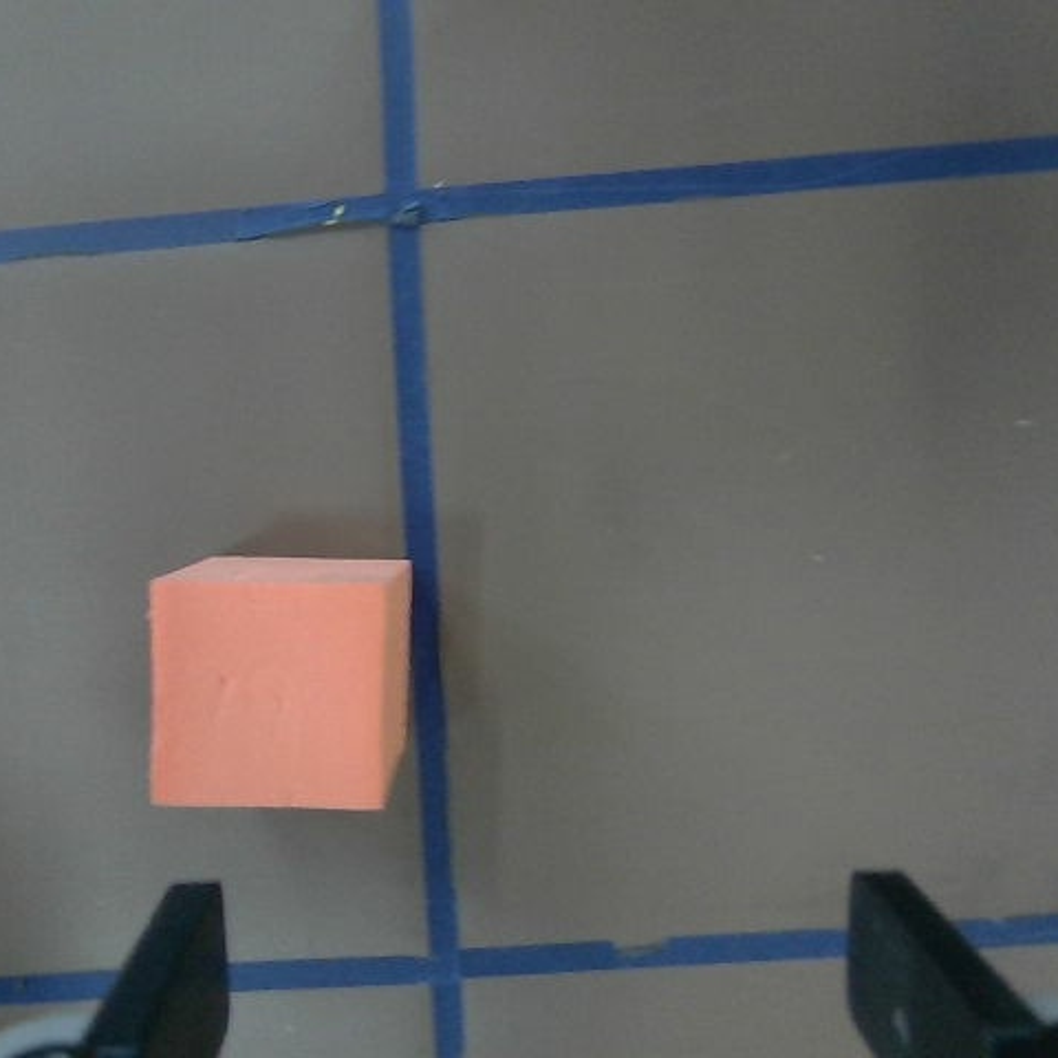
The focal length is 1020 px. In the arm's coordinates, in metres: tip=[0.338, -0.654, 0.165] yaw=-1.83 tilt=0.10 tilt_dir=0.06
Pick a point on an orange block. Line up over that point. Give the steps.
Orange block: pixel (281, 655)
Where the gripper would land: (514, 710)
Gap right in the image: about -0.060 m
Gap up in the image: about 0.027 m
Image right, in the arm's axes = (cos(yaw), sin(yaw)) = (cos(-1.83), sin(-1.83)) = (-0.256, -0.967)
Image up, in the arm's axes = (-sin(yaw), cos(yaw)) = (0.967, -0.256)
Move = gap right * image right + gap up * image up = -0.060 * (-0.256, -0.967) + 0.027 * (0.967, -0.256) = (0.041, 0.051) m
Goal = tip + move = (0.338, -0.654) + (0.041, 0.051) = (0.379, -0.603) m
Length of the move = sqrt(0.041^2 + 0.051^2) = 0.065 m
Already lined up (within 0.02 m)? 0.065 >= 0.02, so no
